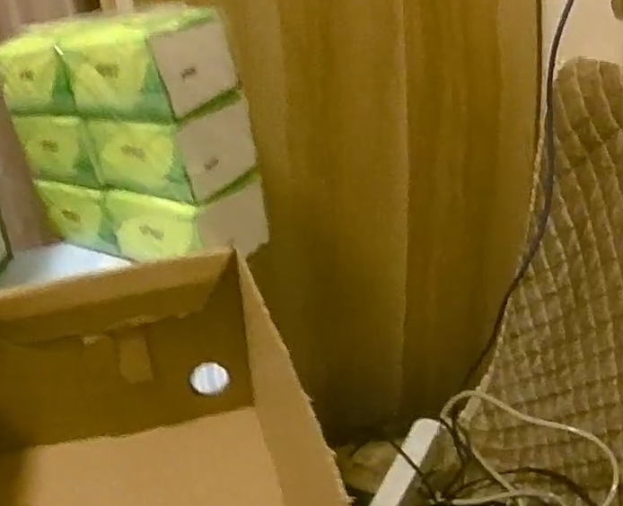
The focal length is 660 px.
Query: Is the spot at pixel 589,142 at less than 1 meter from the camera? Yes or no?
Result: Yes.
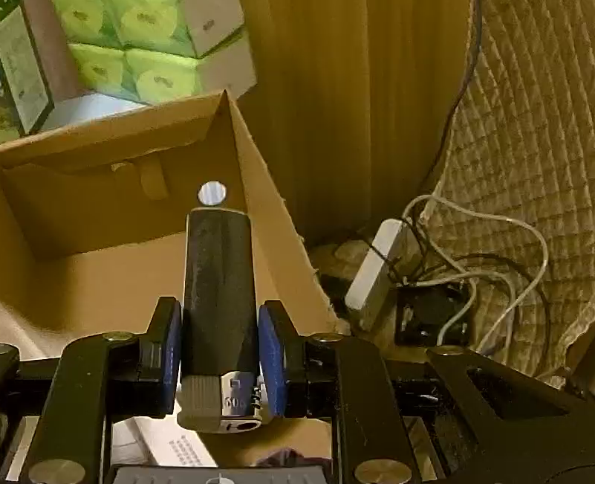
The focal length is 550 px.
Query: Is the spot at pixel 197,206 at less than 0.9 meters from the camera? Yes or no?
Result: Yes.
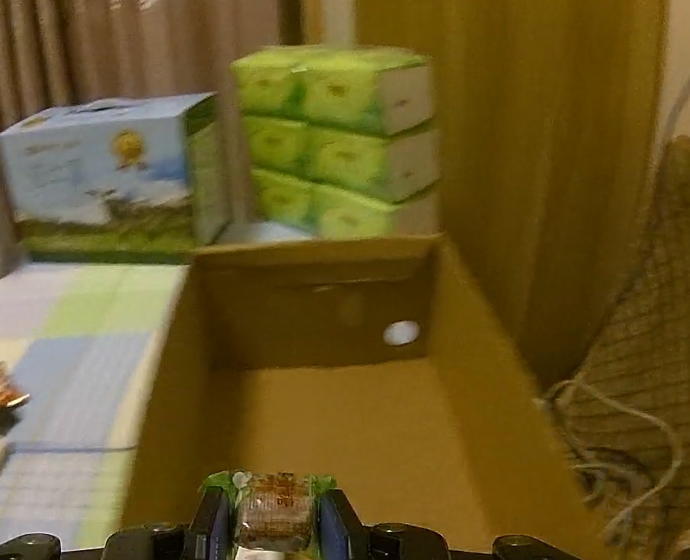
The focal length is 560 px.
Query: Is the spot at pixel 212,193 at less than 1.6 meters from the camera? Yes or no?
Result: Yes.
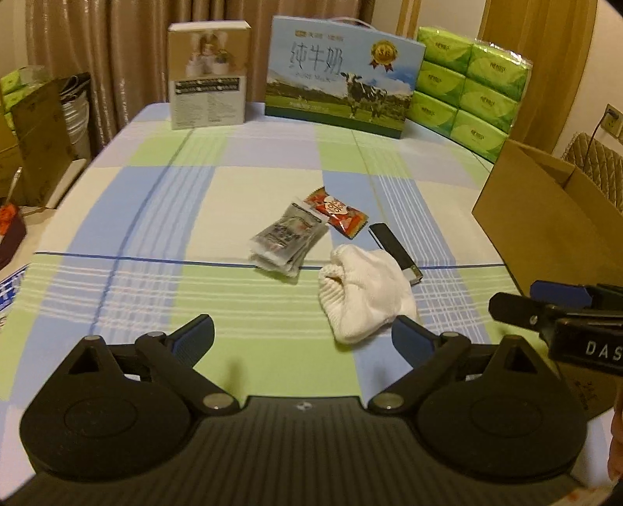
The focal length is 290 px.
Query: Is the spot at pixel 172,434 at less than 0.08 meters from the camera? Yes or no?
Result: Yes.
